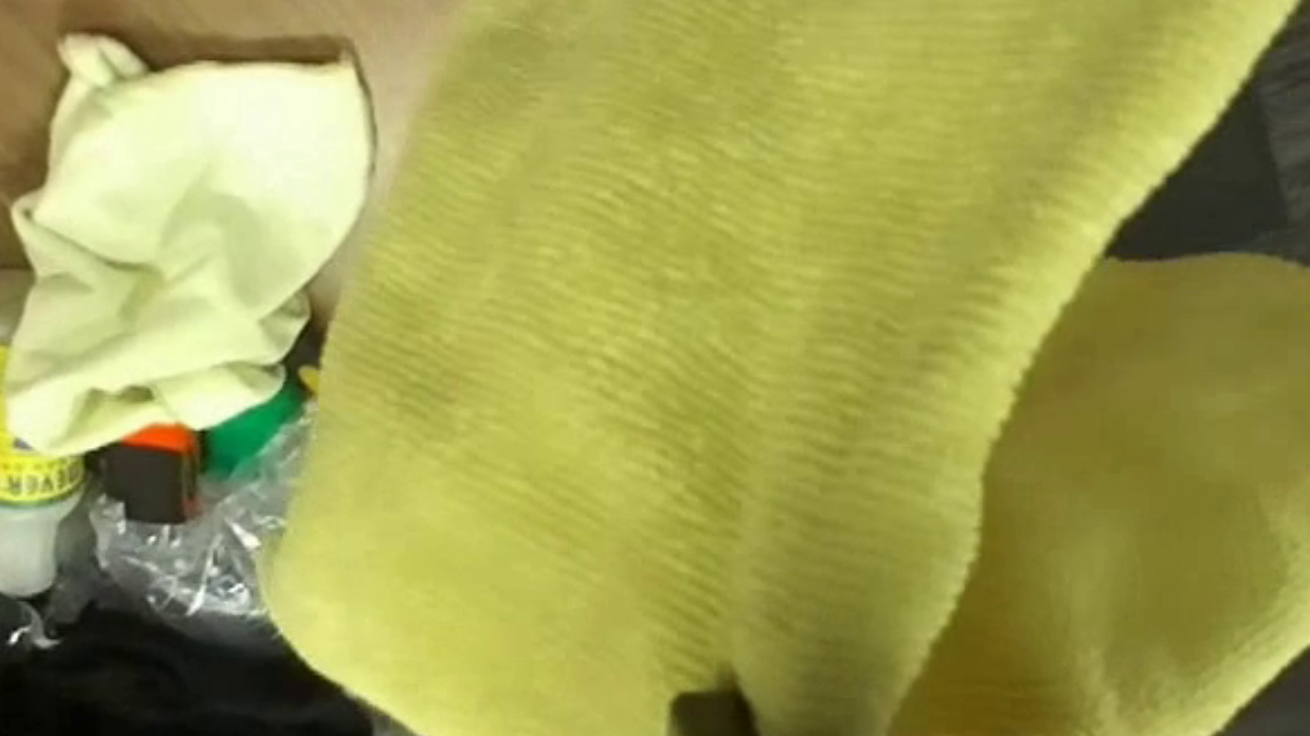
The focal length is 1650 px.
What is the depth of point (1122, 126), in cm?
14.2
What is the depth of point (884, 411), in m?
0.150
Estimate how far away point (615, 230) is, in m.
0.173
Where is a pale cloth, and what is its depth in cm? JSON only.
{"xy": [194, 238], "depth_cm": 81.4}
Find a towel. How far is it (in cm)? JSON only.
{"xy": [687, 328], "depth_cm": 16.7}
